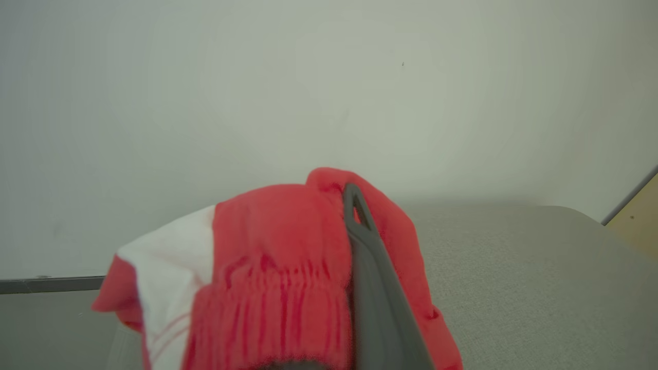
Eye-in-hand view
depth at point (90, 186):
17 inches
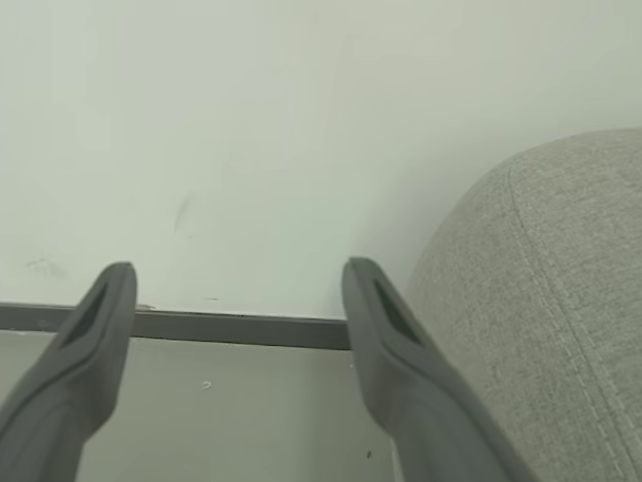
depth at point (49, 430):
3 inches
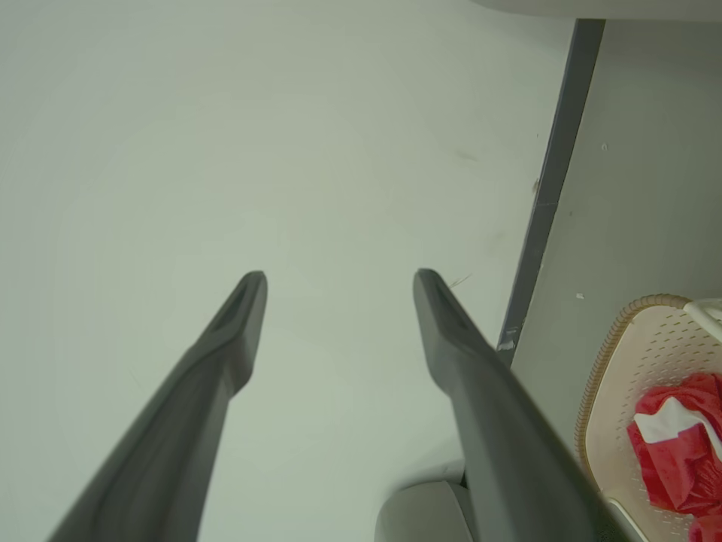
depth at point (704, 60):
16 inches
